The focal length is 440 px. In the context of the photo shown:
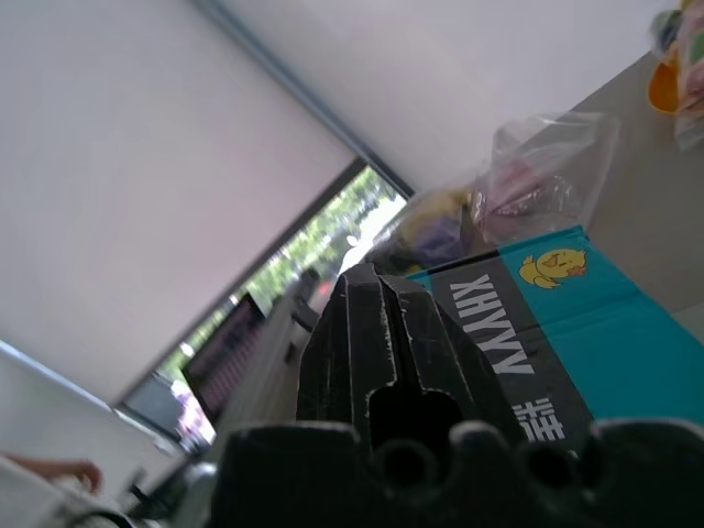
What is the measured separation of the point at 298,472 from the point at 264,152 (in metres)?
0.978

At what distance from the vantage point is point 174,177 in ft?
3.376

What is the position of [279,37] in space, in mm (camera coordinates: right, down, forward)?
(-138, -449, 864)

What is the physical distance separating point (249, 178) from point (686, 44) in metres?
0.824

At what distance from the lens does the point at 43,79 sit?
0.952 m

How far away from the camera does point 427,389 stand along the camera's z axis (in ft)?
0.210

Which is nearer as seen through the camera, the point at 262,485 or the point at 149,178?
the point at 262,485

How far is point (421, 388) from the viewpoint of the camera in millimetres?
64

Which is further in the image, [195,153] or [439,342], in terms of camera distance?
[195,153]

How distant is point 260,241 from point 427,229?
0.611m

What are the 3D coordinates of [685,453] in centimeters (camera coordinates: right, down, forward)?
(4.1, 2.3, 5.3)

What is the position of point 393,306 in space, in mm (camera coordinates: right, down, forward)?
(8, 8, 77)

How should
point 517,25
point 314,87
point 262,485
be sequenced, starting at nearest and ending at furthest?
point 262,485
point 517,25
point 314,87

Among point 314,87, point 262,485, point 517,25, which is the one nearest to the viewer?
point 262,485

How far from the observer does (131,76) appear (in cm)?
93.9

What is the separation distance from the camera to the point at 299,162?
97.0 centimetres

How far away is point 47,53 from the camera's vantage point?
0.928 metres

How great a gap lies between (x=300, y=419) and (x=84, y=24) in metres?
1.126

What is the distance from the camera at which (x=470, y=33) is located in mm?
710

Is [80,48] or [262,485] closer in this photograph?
[262,485]

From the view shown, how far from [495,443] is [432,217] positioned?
53.3cm

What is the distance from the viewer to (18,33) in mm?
912

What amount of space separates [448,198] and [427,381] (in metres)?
0.573
